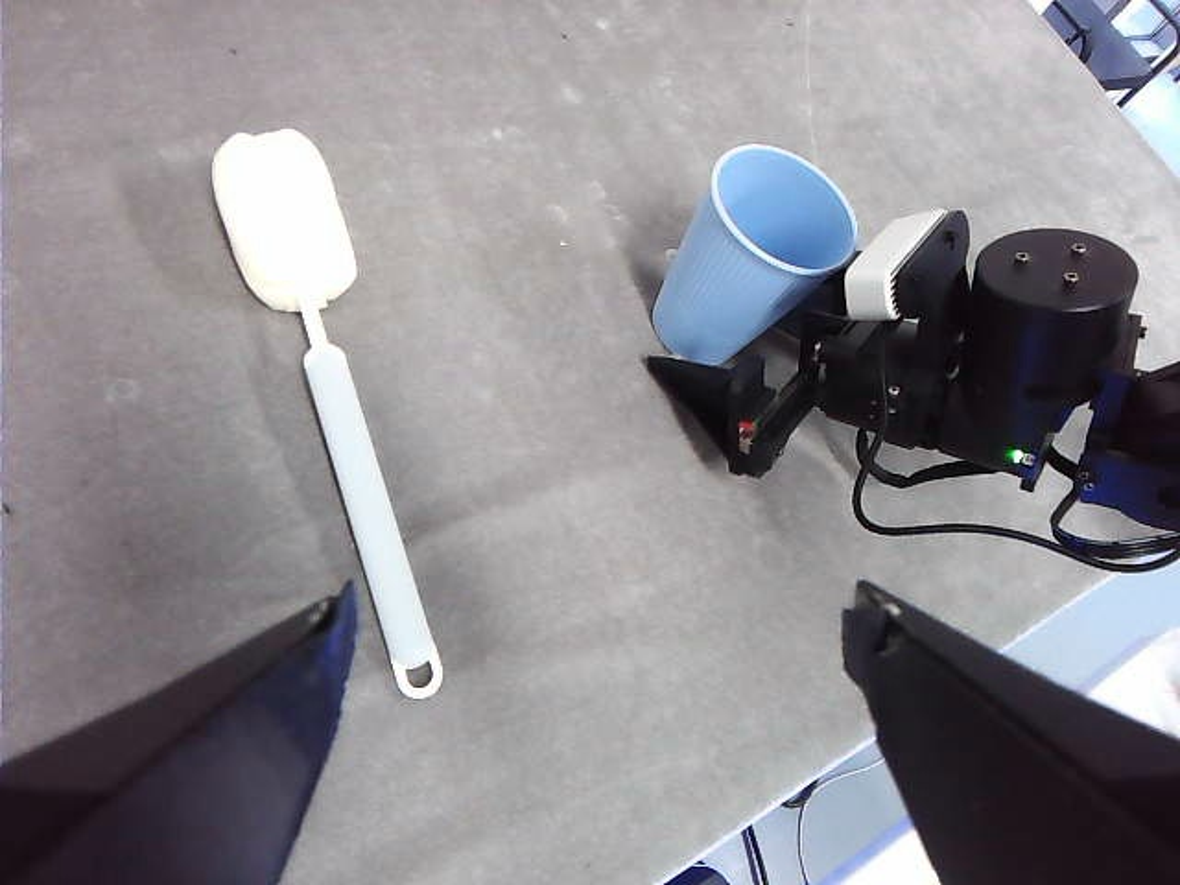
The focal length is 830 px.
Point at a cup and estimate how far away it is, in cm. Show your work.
Location: (747, 249)
Edge pixels: (685, 232), (812, 291)
Size in the image = √((812 - 685)² + (291 - 232)²) = 140 px
True size ≈ 7.1 cm
Distance = focal length · true size / size in the image = 830 · 7.1 / 140 = 42.1 cm
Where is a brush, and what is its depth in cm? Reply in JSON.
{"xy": [353, 480], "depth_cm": 36.8}
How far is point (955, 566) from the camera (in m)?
0.490
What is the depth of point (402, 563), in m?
0.364
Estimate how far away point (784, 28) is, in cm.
70.8
